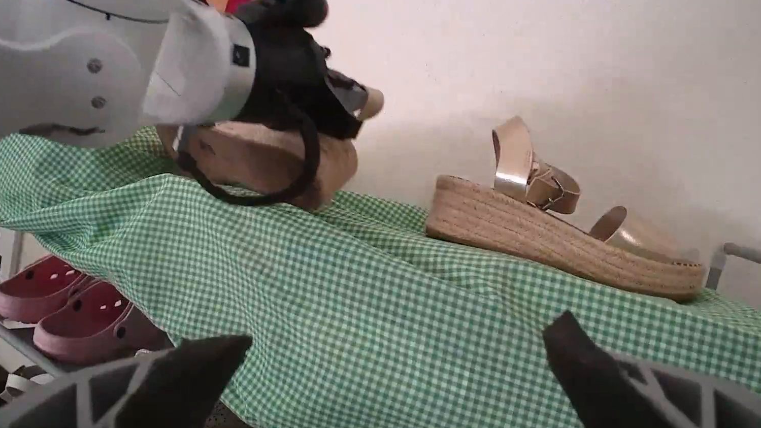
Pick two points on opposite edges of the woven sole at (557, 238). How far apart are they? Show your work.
Real size ~ 24.6 cm
Edges: (432, 203), (703, 279)
Size in pixels = sqrt((703 - 432)**2 + (279 - 203)**2) = 281 px
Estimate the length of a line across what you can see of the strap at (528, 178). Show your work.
Real size ~ 9.0 cm
Edges: (492, 136), (559, 213)
Size in pixels = sqrt((559 - 492)**2 + (213 - 136)**2) = 102 px
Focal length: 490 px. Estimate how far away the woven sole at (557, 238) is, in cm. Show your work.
Distance = focal length * real size / size in pixels = 490 * 24.6 / 281 = 42.9 cm
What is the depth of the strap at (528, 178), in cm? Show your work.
Distance = focal length * real size / size in pixels = 490 * 9.0 / 102 = 43.2 cm
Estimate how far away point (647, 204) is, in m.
0.605
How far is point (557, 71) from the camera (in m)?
0.645
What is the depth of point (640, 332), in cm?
31.0
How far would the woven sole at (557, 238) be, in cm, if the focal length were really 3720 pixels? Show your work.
Distance = focal length * real size / size in pixels = 3720 * 24.6 / 281 = 325.7 cm
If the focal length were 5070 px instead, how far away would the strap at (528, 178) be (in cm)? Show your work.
Distance = focal length * real size / size in pixels = 5070 * 9.0 / 102 = 447.4 cm
